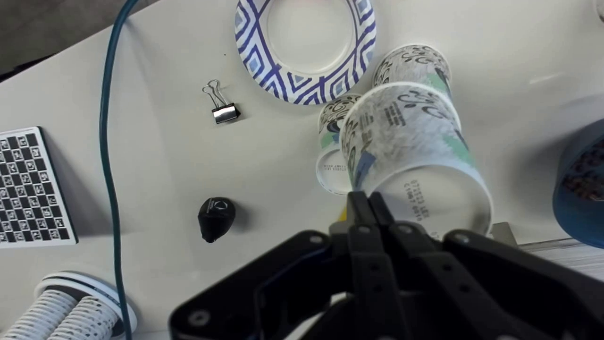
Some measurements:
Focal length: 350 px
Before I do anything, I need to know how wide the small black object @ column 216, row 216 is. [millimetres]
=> around 54 millimetres
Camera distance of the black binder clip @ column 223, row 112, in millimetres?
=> around 461 millimetres
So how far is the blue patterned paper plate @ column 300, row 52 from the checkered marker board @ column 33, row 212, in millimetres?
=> around 534 millimetres
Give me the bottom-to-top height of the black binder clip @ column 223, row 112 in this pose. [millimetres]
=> around 15 millimetres
